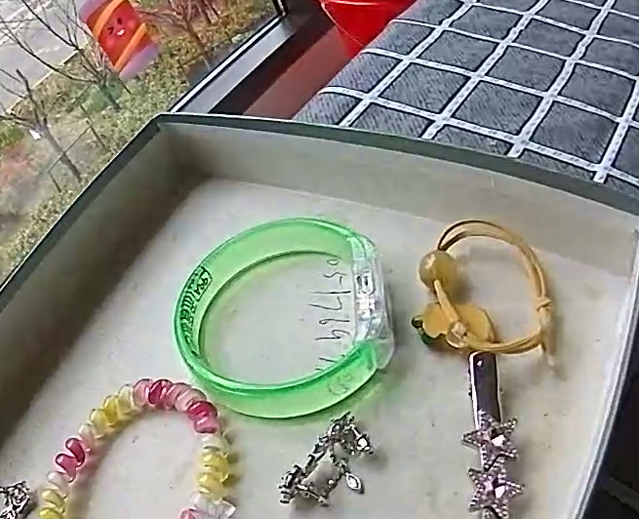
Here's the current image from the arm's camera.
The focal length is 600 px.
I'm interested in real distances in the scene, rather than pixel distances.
distance between point 227,7 and point 108,385 - 107 cm
distance between point 301,411 and point 267,243 - 7 cm
distance between point 35,349 and point 632,468 - 22 cm
depth to point 108,385 - 21 cm
point 71,248 distance from lens - 23 cm
